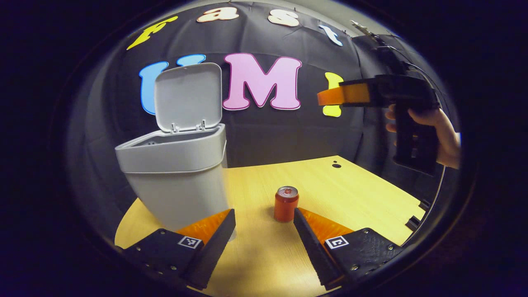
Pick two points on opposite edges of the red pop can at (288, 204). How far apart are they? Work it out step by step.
Real size ≈ 5.9 cm
Opposite edges: (274, 203), (297, 205)
Apparent size = sqrt((297 - 274)^2 + (205 - 203)^2) = 23 px
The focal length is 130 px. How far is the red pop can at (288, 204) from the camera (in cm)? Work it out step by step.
Depth = focal length * real size / apparent size = 130 * 5.9 / 23 = 33.3 cm
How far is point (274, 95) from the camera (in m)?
0.541
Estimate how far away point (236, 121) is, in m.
0.566
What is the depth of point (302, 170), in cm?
65.1
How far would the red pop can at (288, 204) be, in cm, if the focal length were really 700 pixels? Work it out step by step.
Depth = focal length * real size / apparent size = 700 * 5.9 / 23 = 179.6 cm
